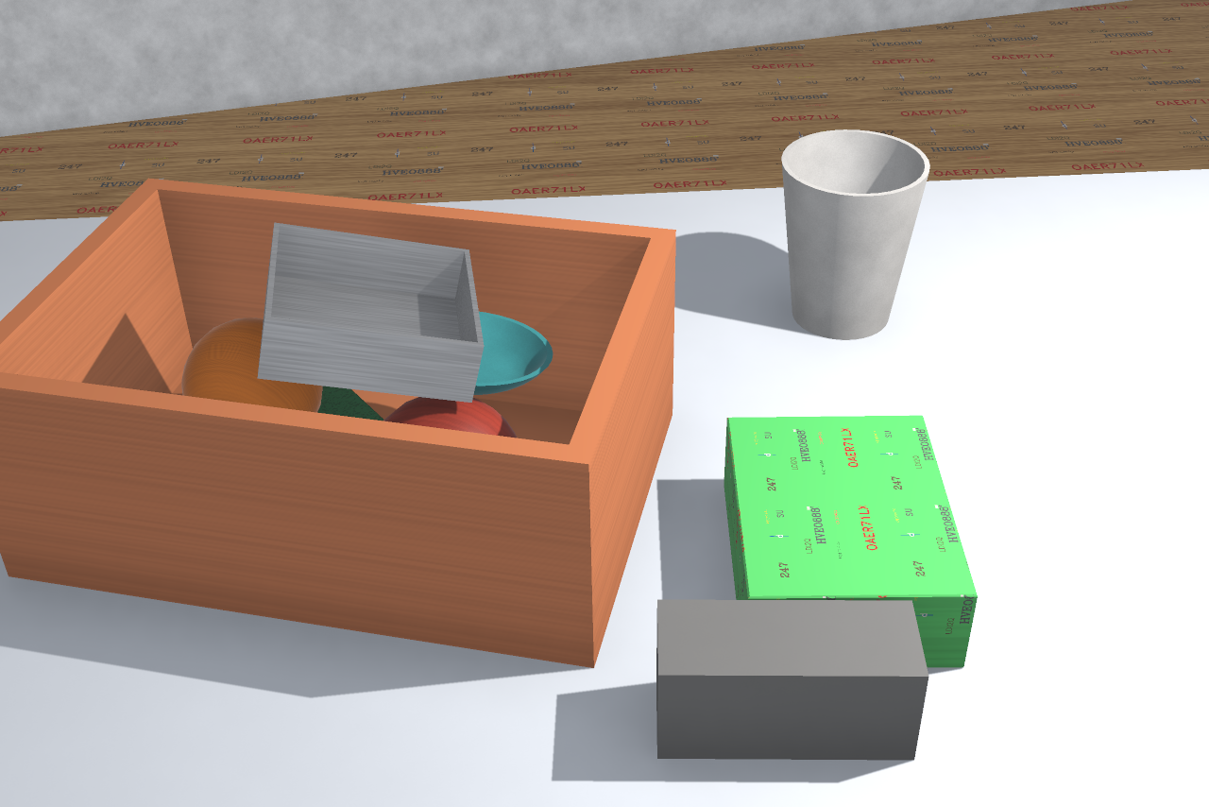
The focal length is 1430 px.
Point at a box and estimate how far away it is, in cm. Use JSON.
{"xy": [848, 520], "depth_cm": 66.7}
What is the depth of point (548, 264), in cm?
75.9
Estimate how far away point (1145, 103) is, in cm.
320.6
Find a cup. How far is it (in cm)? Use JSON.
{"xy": [849, 229], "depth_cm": 81.7}
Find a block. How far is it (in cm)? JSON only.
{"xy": [789, 679], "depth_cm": 58.3}
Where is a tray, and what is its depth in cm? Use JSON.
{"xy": [372, 300], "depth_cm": 73.3}
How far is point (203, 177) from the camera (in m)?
2.974
